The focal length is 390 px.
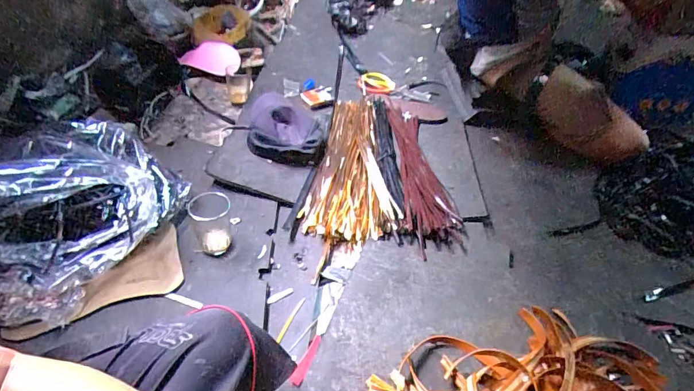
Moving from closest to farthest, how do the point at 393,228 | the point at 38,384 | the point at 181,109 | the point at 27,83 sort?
the point at 38,384, the point at 393,228, the point at 27,83, the point at 181,109

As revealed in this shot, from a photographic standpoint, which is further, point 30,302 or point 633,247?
point 633,247

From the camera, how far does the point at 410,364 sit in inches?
22.02

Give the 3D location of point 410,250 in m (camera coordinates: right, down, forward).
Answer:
(0.114, 0.100, 0.713)

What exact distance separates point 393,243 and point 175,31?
94.7 cm

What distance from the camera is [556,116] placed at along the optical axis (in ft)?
3.245

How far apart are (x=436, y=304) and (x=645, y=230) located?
48.7 centimetres

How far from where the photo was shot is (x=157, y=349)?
0.394 meters

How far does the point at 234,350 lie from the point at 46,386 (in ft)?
0.500

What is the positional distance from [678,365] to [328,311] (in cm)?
55.8

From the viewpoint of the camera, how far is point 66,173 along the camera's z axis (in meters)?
0.549

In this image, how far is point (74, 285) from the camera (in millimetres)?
580

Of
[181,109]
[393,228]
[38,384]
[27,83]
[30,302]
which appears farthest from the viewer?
[181,109]

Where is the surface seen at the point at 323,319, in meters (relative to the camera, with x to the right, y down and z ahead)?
(-0.037, 0.199, 0.633)

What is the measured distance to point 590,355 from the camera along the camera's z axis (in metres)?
0.572

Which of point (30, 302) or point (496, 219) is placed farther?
point (496, 219)

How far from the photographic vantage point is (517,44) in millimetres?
991

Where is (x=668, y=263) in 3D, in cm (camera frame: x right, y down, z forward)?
(60.9, 12.8, 74.4)

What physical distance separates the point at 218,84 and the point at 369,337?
799mm

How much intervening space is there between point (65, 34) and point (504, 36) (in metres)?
1.150

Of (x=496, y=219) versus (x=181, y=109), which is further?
(x=181, y=109)

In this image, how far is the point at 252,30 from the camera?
132.2 cm

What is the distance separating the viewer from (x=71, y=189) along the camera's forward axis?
573 mm
